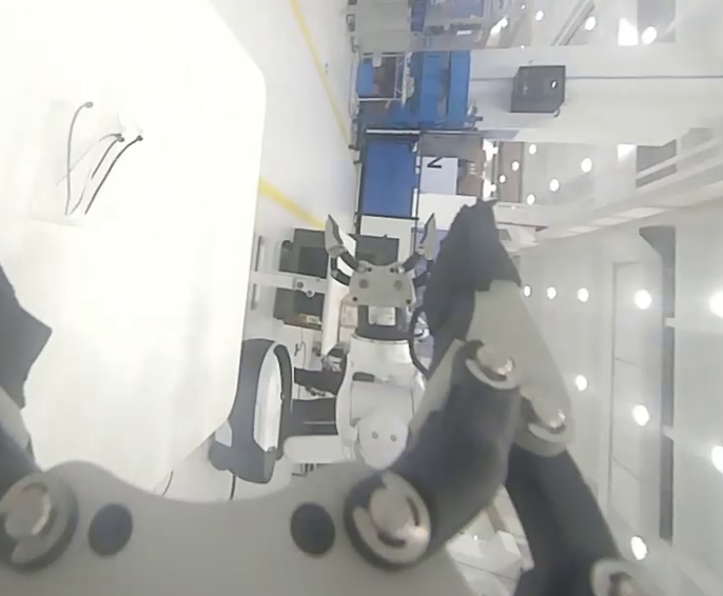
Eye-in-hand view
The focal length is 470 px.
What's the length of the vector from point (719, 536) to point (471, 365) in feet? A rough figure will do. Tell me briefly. The estimated distance from point (471, 365) to point (719, 536) is 21 feet.
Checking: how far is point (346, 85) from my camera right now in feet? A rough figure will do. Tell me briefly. Relative to the camera, point (346, 85) sits at a depth of 17 feet.
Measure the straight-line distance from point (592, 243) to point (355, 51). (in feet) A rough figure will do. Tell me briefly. The estimated distance from point (355, 51) to point (592, 243) is 13 feet.
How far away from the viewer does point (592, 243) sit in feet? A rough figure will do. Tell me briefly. Point (592, 243) appears at a camera distance of 24 feet.
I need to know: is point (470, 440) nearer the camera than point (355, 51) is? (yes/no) yes
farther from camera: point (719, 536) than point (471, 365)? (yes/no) yes
